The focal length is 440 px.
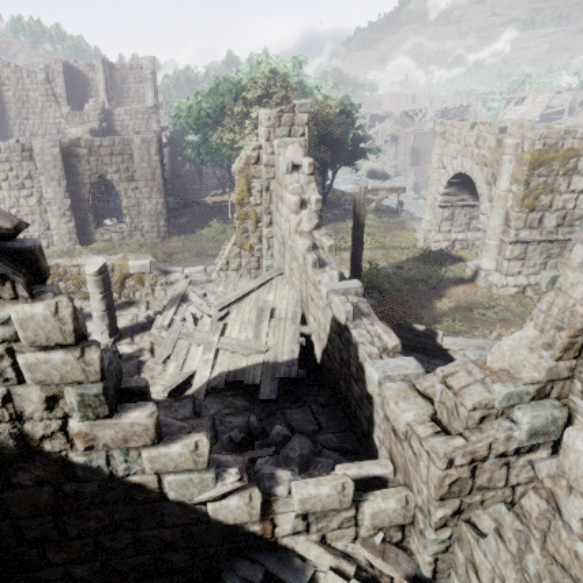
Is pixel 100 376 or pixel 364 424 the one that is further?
pixel 364 424

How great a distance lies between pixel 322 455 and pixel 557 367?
3.74m

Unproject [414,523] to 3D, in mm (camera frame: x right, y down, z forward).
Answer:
(1458, 2796, 5473)

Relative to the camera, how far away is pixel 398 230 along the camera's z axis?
26.8m

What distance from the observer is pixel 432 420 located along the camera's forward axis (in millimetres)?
5418

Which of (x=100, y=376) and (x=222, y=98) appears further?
(x=222, y=98)

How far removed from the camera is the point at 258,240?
1381 cm

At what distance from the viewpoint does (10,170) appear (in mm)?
21630

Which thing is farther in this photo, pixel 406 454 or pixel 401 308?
pixel 401 308

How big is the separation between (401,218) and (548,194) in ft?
50.4

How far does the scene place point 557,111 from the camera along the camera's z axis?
206 ft

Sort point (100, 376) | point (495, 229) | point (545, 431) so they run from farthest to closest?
point (495, 229), point (545, 431), point (100, 376)

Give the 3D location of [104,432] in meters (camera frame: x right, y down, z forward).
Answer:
(-1.80, 1.34, 4.05)

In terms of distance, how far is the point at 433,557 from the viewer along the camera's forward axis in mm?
5249

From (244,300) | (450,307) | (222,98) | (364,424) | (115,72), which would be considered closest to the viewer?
(364,424)

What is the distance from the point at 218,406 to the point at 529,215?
534 inches

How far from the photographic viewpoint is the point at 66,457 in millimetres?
4104

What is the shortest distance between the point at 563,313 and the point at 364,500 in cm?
300

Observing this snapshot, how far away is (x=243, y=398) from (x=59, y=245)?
19.3m

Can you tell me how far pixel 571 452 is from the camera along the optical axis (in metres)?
3.29

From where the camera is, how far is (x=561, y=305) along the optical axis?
4845 mm

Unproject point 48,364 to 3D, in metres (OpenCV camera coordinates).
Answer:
(-2.12, 0.63, 3.63)

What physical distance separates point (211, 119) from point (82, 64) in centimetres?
2353
